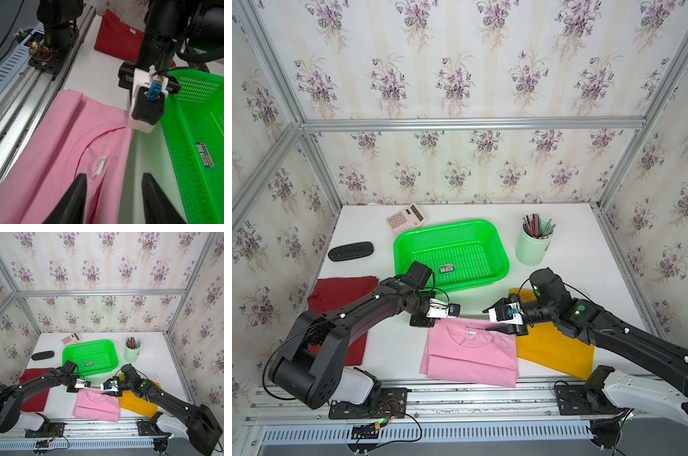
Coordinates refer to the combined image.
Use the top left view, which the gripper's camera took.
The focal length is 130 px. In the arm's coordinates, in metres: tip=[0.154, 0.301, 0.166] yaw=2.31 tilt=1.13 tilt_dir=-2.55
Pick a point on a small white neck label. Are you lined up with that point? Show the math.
Small white neck label: pixel (101, 165)
Spot straight below the gripper: (83, 197)
Offset right in the image ≈ 0.021 m
Offset up in the image ≈ 0.043 m
Image right, in the arm's axes = (cos(yaw), sin(yaw)) = (cos(2.31), sin(2.31)) = (-0.674, 0.739)
Image up, in the arm's axes = (-sin(yaw), cos(yaw)) = (-0.739, -0.674)
Move = offset right × image right + offset up × image up = 0.021 × (-0.674, 0.739) + 0.043 × (-0.739, -0.674) = (-0.046, -0.013) m
Target = tip + move = (0.154, 0.301) + (-0.046, -0.013) = (0.108, 0.288) m
Distance to move = √((-0.046)² + (-0.013)²) = 0.048 m
Lined up (within 0.02 m)? 0.048 ≥ 0.02, so no
